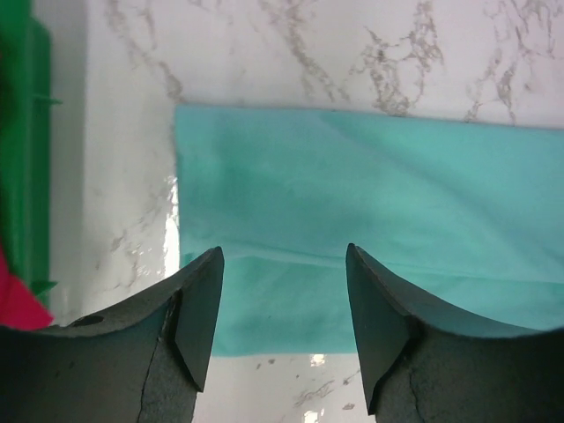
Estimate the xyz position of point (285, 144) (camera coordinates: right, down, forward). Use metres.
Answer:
(-0.001, -0.052, 0.262)

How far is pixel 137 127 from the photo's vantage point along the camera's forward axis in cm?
24.4

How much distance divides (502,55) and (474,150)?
0.255 ft

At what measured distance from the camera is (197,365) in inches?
4.22

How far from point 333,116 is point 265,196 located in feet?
0.26

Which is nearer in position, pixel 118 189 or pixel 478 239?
pixel 118 189

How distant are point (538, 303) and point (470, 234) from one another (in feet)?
0.34

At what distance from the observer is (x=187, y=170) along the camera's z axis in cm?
25.4

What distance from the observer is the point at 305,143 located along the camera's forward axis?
264 mm

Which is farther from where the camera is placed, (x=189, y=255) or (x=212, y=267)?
(x=189, y=255)

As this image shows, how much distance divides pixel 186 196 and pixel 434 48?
223mm

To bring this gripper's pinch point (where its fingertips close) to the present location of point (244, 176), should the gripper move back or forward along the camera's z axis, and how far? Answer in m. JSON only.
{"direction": "forward", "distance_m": 0.111}

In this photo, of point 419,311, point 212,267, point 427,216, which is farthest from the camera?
point 427,216

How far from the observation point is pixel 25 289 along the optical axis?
0.18 m

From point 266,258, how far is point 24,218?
15.8 cm

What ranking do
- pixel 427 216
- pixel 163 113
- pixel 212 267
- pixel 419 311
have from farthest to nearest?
pixel 427 216
pixel 163 113
pixel 212 267
pixel 419 311

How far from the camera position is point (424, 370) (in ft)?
0.21

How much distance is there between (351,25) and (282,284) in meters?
0.20

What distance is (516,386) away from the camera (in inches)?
1.74

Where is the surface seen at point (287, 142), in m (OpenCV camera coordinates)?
(0.001, -0.053, 0.261)

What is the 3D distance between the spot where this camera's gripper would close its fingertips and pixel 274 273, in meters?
0.13

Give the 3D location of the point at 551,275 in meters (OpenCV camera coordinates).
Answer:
(0.246, 0.058, 0.317)

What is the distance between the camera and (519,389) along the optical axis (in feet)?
0.14

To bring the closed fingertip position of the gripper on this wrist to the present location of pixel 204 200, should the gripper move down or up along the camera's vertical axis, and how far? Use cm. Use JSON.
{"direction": "up", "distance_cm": 2.8}

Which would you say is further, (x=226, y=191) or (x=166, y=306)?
(x=226, y=191)

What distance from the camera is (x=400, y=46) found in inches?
10.36

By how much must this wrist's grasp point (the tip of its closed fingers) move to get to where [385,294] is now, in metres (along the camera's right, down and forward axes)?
(0.028, 0.003, -0.057)
